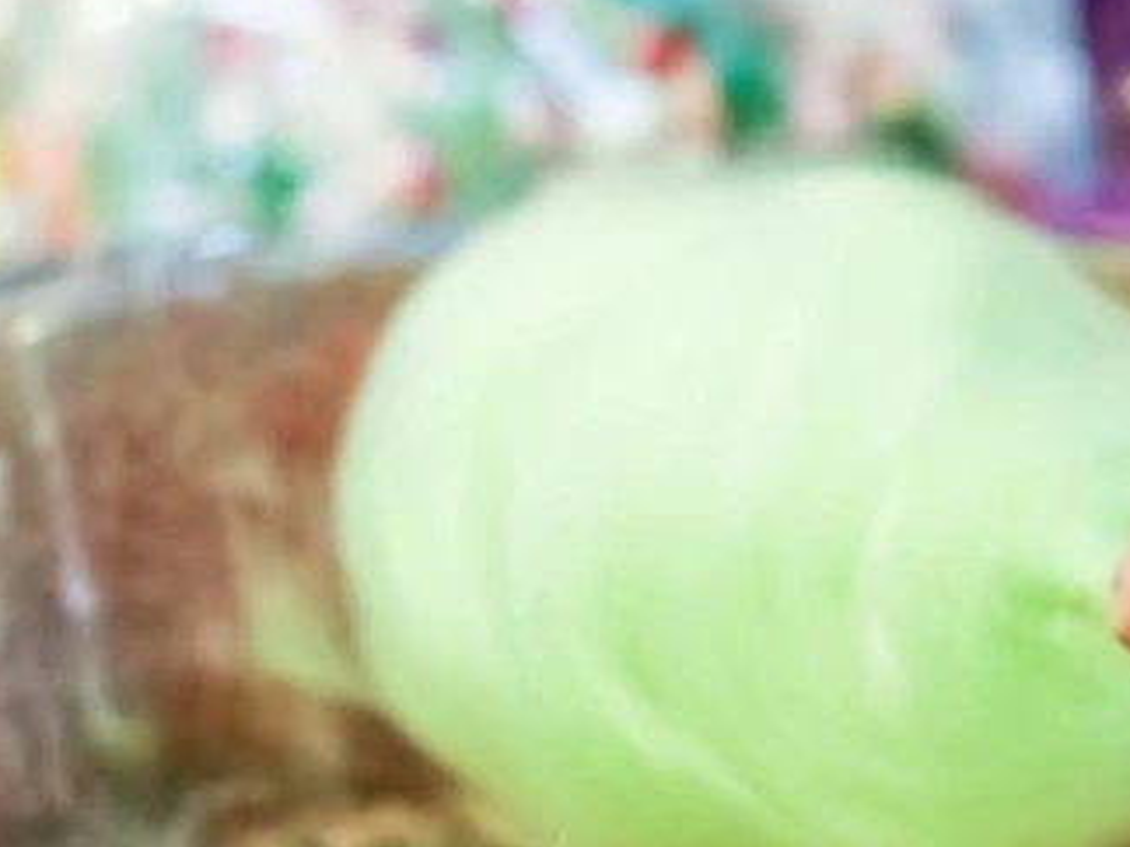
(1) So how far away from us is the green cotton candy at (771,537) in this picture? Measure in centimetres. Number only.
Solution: 110.1
